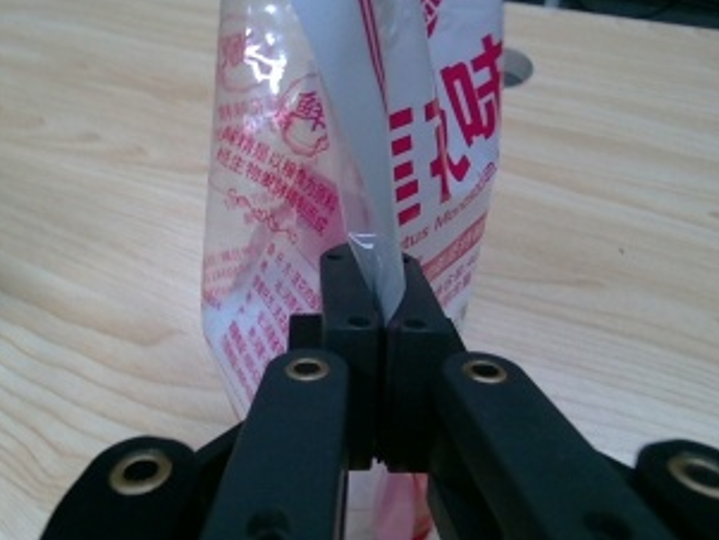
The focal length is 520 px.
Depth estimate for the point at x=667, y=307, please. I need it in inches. about 9.0 inches
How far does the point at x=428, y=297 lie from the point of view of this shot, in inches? about 3.6 inches
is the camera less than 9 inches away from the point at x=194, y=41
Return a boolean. false
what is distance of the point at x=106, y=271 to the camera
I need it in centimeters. about 25.0 centimeters
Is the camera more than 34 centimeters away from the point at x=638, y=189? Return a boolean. false
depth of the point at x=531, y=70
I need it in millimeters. about 336 millimeters
